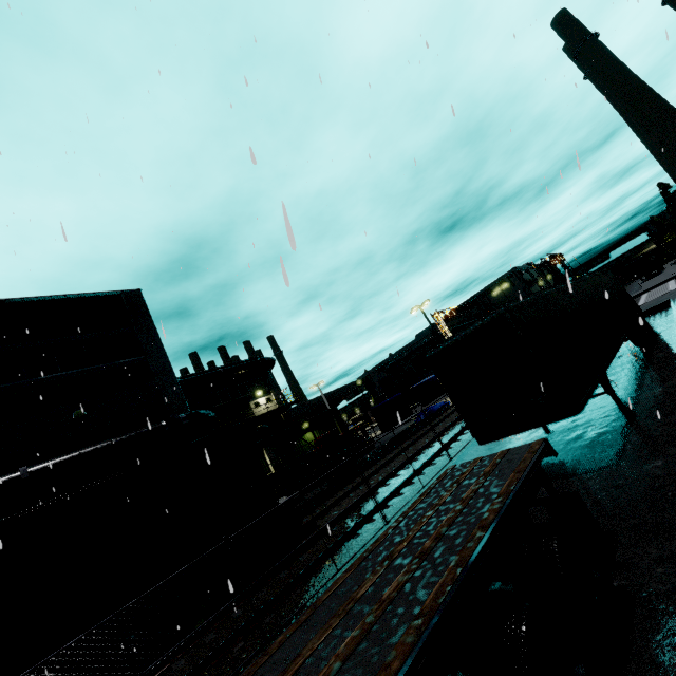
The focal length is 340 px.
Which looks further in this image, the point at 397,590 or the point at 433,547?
the point at 433,547

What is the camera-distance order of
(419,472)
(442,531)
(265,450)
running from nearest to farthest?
(442,531)
(419,472)
(265,450)

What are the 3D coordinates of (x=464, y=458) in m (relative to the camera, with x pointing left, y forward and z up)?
(-4.73, 12.66, -4.53)

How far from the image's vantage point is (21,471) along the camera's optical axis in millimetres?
11867

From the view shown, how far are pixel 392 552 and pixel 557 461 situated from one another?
21.5ft

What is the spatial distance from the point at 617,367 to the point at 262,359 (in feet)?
106

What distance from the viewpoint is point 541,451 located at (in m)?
5.19

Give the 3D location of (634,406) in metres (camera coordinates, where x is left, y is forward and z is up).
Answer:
(-8.33, 9.51, -1.92)

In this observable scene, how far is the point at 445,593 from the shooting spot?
3.06 m

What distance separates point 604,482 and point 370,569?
5.37 meters

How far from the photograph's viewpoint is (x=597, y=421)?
9820 millimetres

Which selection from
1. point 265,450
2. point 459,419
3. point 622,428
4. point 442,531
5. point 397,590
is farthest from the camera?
point 265,450

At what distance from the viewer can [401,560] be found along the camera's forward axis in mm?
4137

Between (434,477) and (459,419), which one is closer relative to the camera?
(434,477)

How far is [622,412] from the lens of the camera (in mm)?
9508

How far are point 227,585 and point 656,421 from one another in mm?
13147

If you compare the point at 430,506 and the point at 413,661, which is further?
the point at 430,506

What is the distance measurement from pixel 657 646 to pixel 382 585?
2.74 m

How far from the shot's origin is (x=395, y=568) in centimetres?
402

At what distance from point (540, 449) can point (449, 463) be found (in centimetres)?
779

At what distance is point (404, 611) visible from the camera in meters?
3.15

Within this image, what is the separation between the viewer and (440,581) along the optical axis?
3.27 metres

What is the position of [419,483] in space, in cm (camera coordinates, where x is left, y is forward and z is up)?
(-282, 1166, -501)
